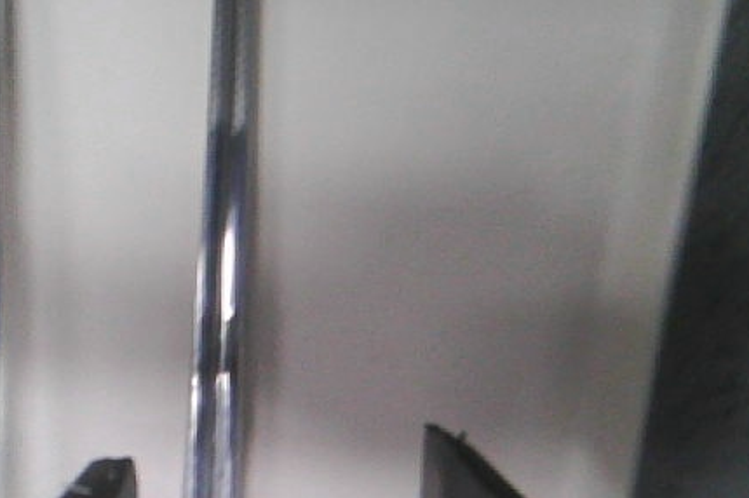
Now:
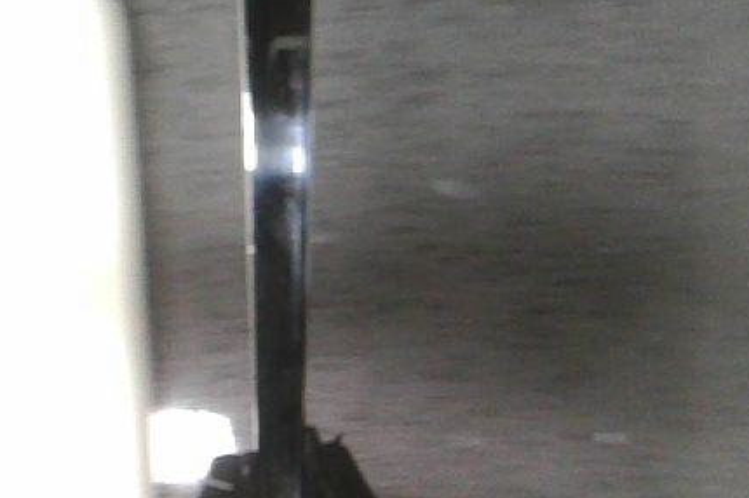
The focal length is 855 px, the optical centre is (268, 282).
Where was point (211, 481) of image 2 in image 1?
on the gripper
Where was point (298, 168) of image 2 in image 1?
moved
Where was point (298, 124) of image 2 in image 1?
moved
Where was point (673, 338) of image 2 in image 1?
out of view
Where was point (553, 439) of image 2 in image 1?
out of view
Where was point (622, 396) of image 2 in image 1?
out of view
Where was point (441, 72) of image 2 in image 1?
out of view
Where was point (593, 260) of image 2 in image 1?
out of view
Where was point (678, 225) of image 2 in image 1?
out of view
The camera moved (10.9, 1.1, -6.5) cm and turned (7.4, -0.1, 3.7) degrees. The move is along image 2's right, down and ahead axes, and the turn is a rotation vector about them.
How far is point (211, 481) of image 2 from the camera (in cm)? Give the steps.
Match in image 1: it moves with the camera, so can't triangulate
Depth by eye ≈ 10.4 cm
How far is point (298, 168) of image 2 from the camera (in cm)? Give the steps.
Match in image 1: it moved, so can't triangulate
Depth by eye ≈ 8.5 cm
